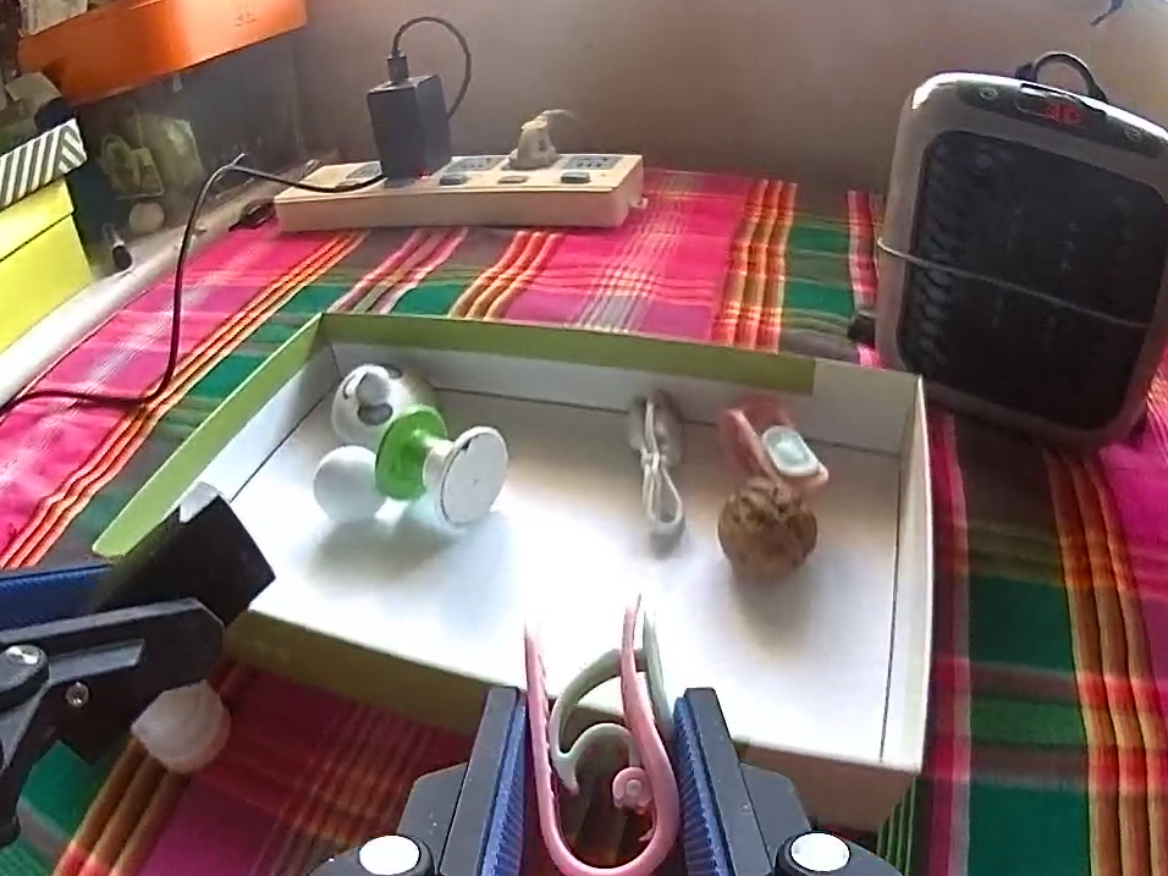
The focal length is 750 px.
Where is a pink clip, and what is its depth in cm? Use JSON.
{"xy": [643, 784], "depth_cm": 10.8}
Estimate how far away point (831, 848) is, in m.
0.078
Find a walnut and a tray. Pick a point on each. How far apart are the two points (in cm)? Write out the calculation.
Walnut: at (765, 525), depth ~ 20.8 cm
Tray: at (398, 615), depth ~ 22.0 cm
Difference in the image plane ~ 11.0 cm
Depth difference = 22.0 - 20.8 = 1.2 cm
Total distance = sqrt(difference in the image plane**2 + depth difference**2) = sqrt(11.0**2 + 1.2**2) = 11.1 cm
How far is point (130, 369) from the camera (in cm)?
35.2
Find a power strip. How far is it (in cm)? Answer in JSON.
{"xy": [479, 189], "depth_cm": 42.6}
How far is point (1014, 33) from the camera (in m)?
0.379
